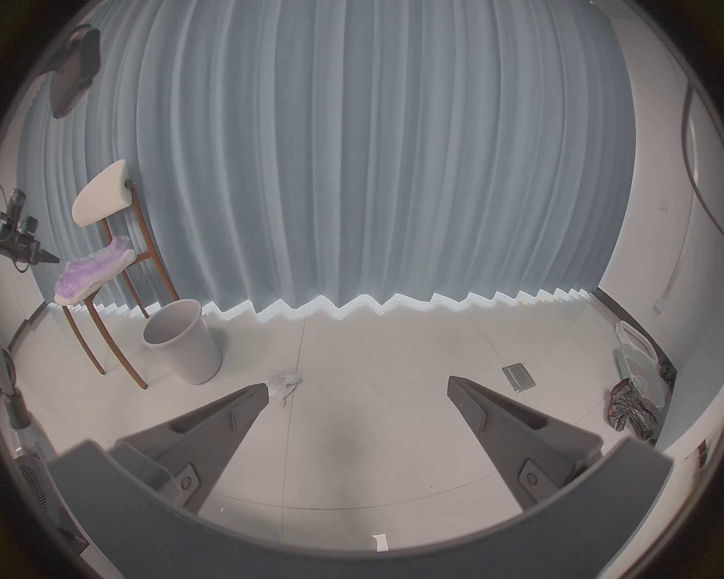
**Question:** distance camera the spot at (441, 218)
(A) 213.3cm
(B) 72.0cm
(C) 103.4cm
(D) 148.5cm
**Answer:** B

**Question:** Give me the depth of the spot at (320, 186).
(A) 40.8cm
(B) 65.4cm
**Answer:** B

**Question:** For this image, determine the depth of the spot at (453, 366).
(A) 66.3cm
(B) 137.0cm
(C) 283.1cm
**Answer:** A

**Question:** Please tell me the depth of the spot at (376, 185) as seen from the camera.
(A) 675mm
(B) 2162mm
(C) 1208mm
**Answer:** A

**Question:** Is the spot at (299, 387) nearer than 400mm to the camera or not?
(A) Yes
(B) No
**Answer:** B

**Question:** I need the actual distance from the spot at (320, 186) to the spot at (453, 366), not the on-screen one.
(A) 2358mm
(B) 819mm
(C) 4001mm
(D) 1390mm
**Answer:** B

